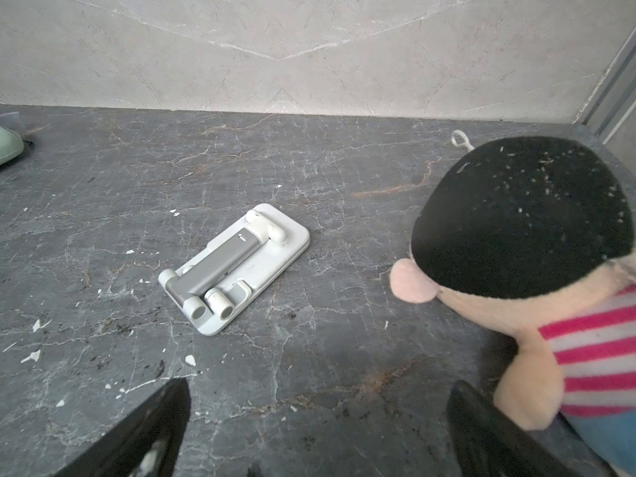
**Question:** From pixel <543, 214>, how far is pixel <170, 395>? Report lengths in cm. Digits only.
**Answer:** 16.9

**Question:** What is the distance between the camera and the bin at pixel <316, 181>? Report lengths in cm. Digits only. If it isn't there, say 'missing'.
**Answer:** missing

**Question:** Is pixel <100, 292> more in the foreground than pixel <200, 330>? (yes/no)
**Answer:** No

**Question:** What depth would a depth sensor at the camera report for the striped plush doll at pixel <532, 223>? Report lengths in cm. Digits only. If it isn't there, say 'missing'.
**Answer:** 12.9

